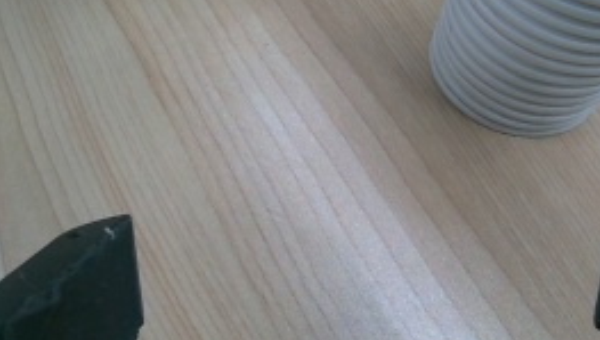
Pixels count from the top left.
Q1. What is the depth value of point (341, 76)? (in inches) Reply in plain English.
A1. The estimated depth of point (341, 76) from the camera is 7.9 inches.

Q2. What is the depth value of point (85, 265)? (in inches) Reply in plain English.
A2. The estimated depth of point (85, 265) from the camera is 2.9 inches.

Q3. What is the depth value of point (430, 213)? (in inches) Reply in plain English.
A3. The estimated depth of point (430, 213) from the camera is 6.8 inches.

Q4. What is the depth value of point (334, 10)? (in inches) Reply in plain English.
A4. The estimated depth of point (334, 10) from the camera is 8.6 inches.

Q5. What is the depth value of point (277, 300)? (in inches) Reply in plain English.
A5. The estimated depth of point (277, 300) from the camera is 6.1 inches.

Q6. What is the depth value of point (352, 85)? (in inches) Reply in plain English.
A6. The estimated depth of point (352, 85) from the camera is 7.8 inches.

